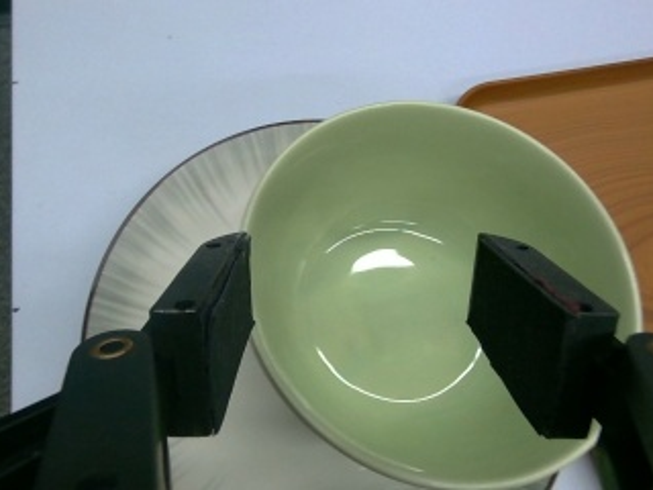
Query: Camera distance of the green bowl seen at (419, 297)? I need it in centimeters. Round it. Leave out the unit.
Result: 19
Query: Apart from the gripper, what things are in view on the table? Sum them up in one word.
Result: Tableware
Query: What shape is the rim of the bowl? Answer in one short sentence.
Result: The rim of the bowl is round.
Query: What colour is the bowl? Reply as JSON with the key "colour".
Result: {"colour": "green"}
